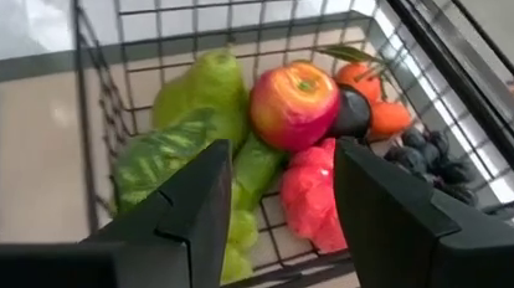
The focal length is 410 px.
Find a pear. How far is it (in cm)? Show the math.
Pixel: (210, 87)
Endpoints: (168, 82), (246, 102)
Apparent size = √((246 - 168)² + (102 - 82)²) = 81 px
True size ≈ 5.9 cm
Depth = focal length × true size / apparent size = 410 × 5.9 / 81 = 29.9 cm
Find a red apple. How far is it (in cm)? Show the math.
Pixel: (296, 92)
Endpoints: (268, 142), (317, 68)
Apparent size = √((317 - 268)² + (142 - 68)²) = 89 px
True size ≈ 6.3 cm
Depth = focal length × true size / apparent size = 410 × 6.3 / 89 = 29.0 cm
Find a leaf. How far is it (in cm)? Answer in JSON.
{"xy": [350, 55], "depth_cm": 36.5}
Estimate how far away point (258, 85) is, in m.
0.29
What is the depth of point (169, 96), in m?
0.29
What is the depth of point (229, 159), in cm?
9.5
